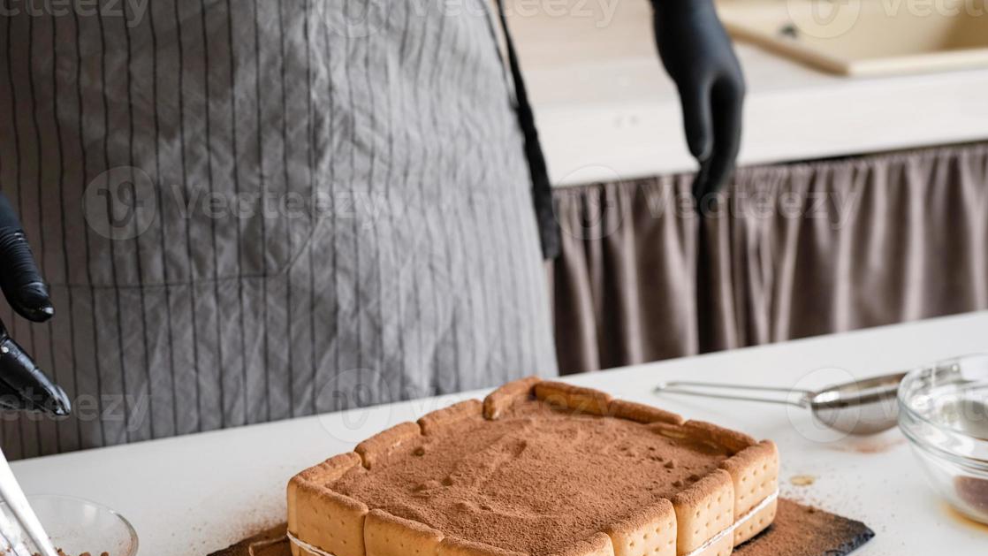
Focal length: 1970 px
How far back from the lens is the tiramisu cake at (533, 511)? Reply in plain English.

That's 107.0 cm.

